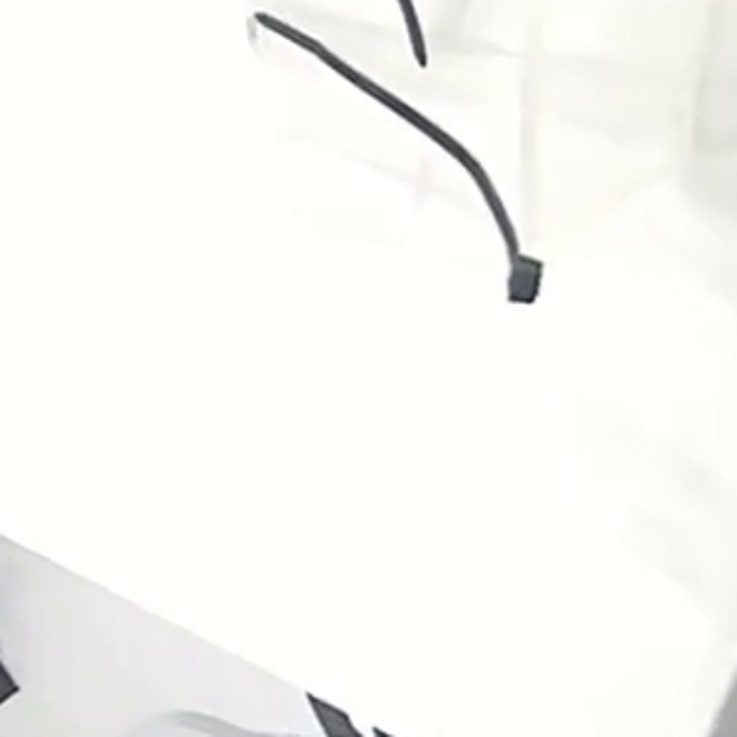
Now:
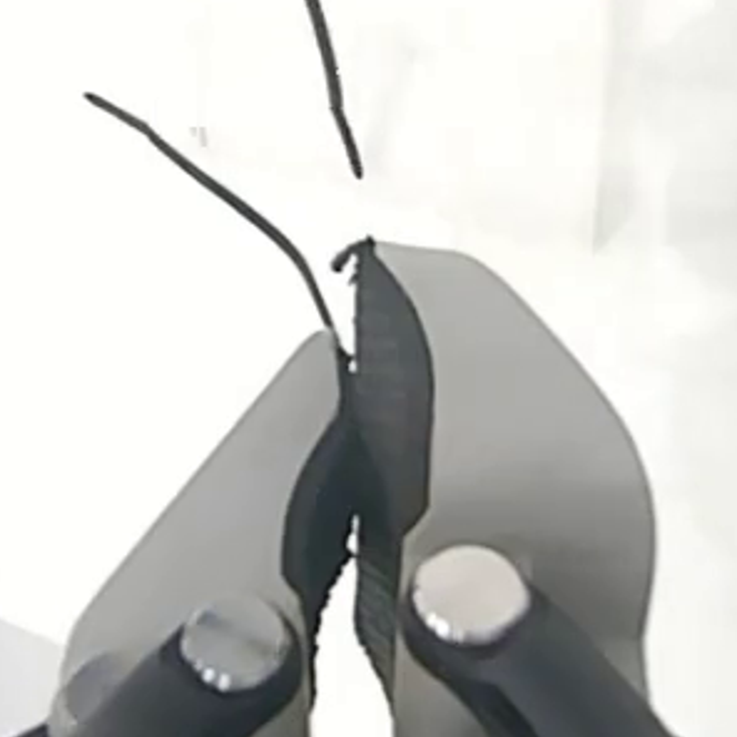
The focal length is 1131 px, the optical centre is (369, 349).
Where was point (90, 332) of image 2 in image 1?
[134, 252]
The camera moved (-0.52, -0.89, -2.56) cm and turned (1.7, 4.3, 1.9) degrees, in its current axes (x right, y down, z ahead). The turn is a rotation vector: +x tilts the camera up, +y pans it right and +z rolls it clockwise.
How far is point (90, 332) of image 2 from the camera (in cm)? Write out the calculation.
Match in image 1: (134, 252)
Lens distortion: small
With the camera's turn undone = (134, 252) rotated by (-1.7, -4.3, -1.9) degrees = (42, 294)
Parallax in x = 42 - 90 = -48 px
Pixels from centre = 42 - 369 = -327 px
Depth = (focal length * move right - pixels from centre * move ahead) / parallax = (1131 * (-0.52) - (-327) * (-2.56)) / (-48) = (-588.12 - 837.12) / (-48) = -1425.24 / (-48) = 29.7 cm
